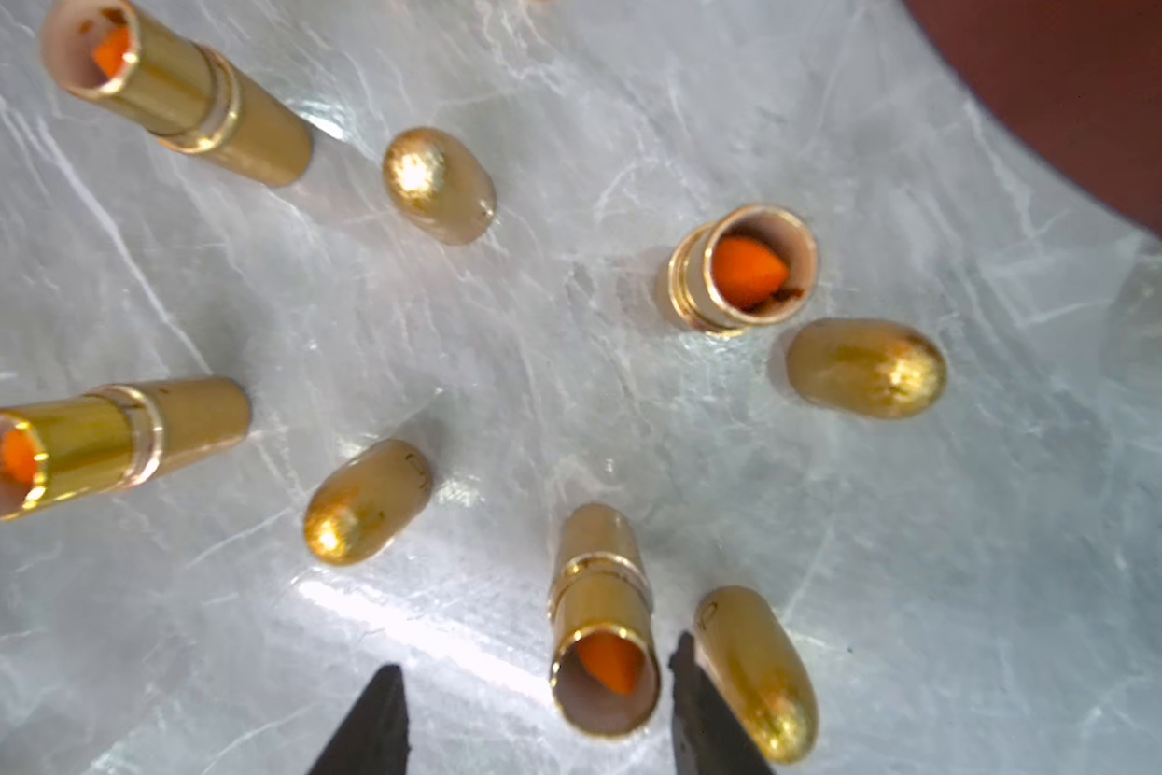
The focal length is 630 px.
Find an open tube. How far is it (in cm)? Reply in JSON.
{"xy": [605, 617], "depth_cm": 9.4}
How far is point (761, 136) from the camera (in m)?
0.146
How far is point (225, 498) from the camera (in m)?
0.157
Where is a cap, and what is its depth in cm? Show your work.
Position in the image: (755, 671)
Opposite edges: (709, 594), (808, 753)
Size in pixels = √((808 − 709)² + (753 − 594)²) = 187 px
Physical size ≈ 3.6 cm
Distance = focal length × physical size ÷ size in pixels = 630 × 3.6 ÷ 187 = 12.1 cm
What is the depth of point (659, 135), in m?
0.147
